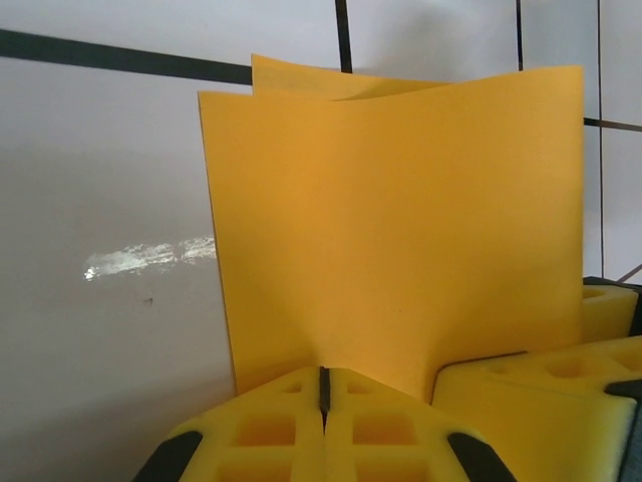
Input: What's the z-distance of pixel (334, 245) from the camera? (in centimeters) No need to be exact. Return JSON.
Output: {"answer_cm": 10}
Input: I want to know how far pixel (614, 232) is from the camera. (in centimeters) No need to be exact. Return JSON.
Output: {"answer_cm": 25}
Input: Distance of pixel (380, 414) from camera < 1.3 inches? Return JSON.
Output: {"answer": false}
